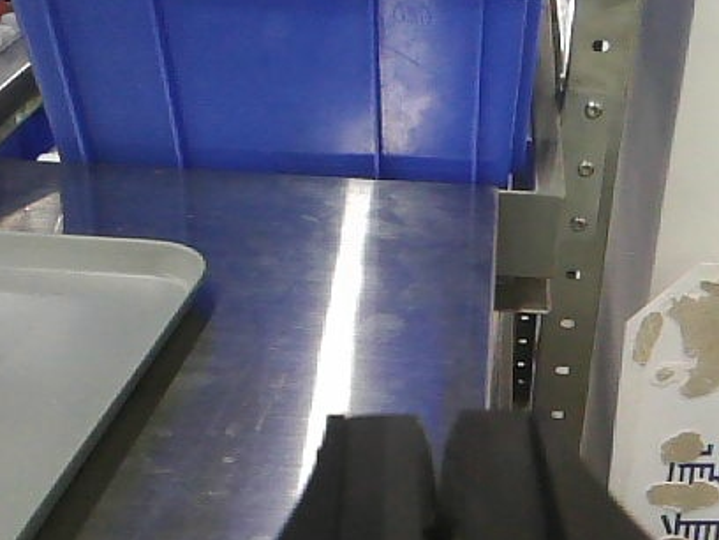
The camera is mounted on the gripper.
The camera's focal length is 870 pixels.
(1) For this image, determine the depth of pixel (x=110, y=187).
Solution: approximately 22 inches
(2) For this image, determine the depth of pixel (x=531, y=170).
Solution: approximately 23 inches
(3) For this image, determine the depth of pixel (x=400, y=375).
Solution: approximately 15 inches
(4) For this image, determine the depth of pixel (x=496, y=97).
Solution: approximately 21 inches
